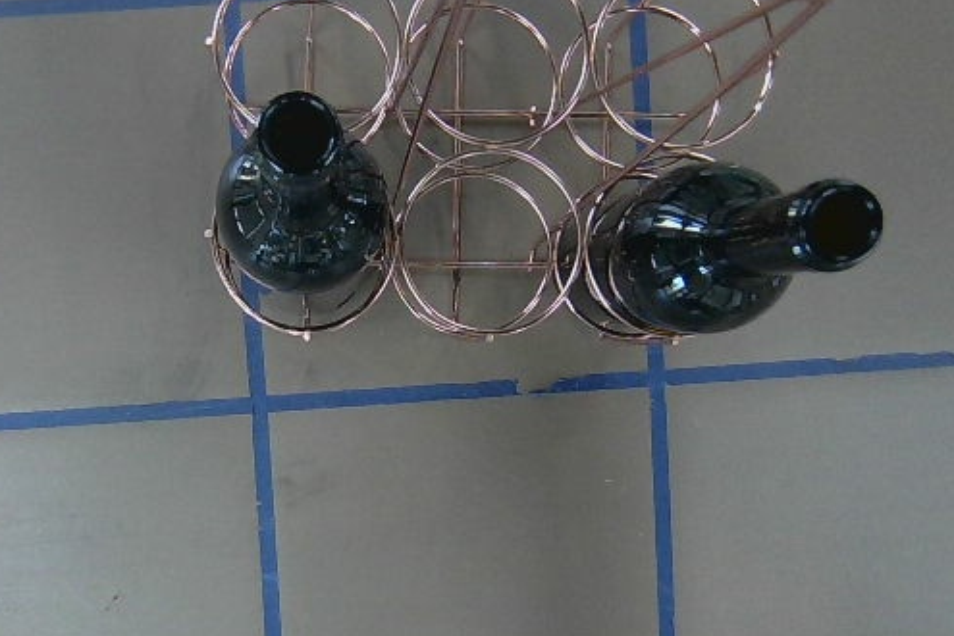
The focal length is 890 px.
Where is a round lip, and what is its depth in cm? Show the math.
Position in the image: (286, 103)
Endpoints: (270, 103), (330, 163)
Size in pixels = sqrt((330 - 270)**2 + (163 - 103)**2) = 85 px
Real size ~ 2.5 cm
Depth = focal length * real size / size in pixels = 890 * 2.5 / 85 = 26.2 cm
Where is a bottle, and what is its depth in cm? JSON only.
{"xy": [301, 205], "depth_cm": 31.6}
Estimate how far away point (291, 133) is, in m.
0.270
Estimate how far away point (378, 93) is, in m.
0.523
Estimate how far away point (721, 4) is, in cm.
52.6
